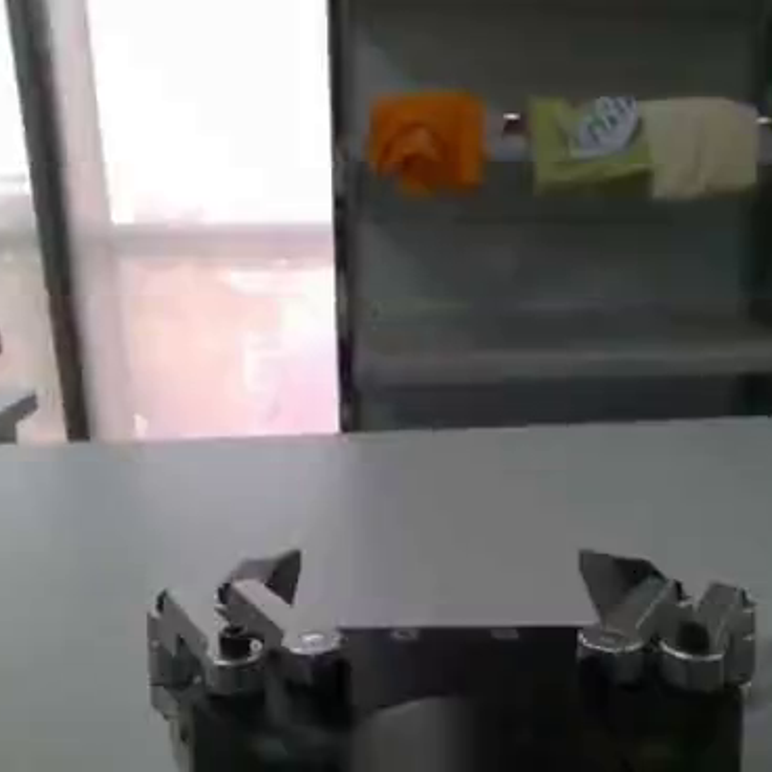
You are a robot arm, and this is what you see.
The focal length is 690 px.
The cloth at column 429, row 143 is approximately 18.2 centimeters in width.
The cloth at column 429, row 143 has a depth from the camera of 106.9 centimeters.
